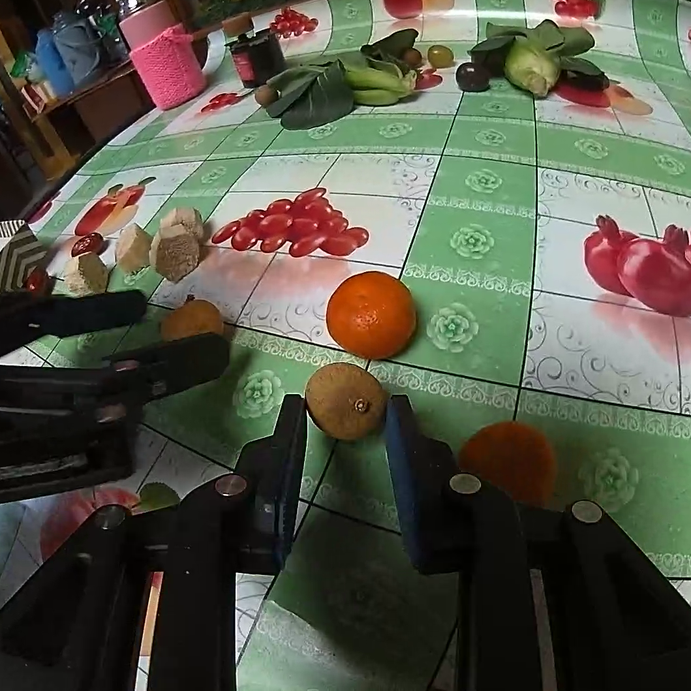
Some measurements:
The width across the tangerine located at 372,306 works out to 3.3 cm.
Of the tangerine located at 372,306 and the pink knitted jar located at 169,70, the lower depth value goes to the tangerine.
The distance of the pink knitted jar located at 169,70 from the tangerine located at 372,306 is about 46.7 cm.
